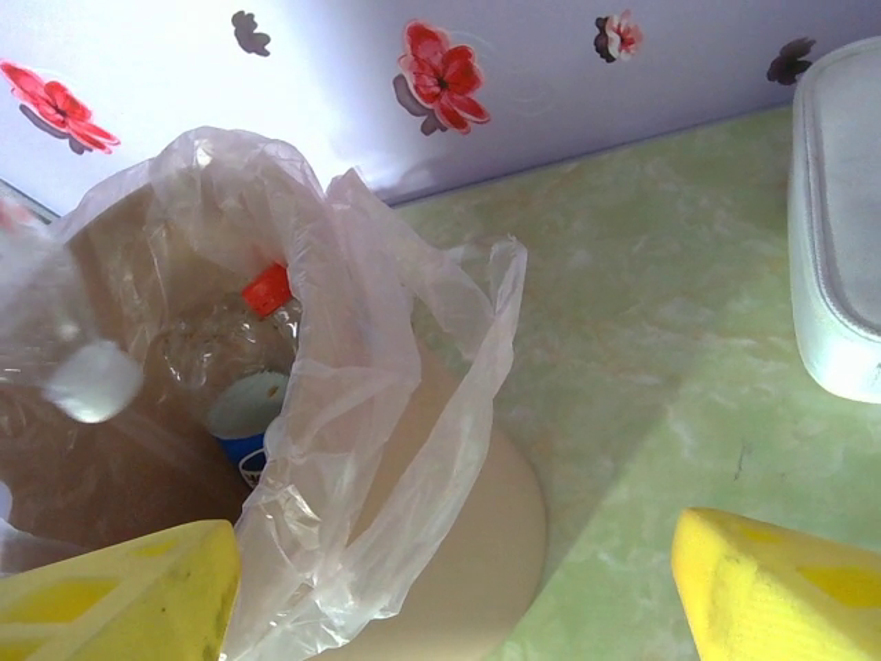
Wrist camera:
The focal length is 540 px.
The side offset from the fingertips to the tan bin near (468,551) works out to 1.0 cm right.
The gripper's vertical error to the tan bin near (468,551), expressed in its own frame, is 14.1 cm down.
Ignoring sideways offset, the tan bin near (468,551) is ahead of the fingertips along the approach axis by 12.9 cm.
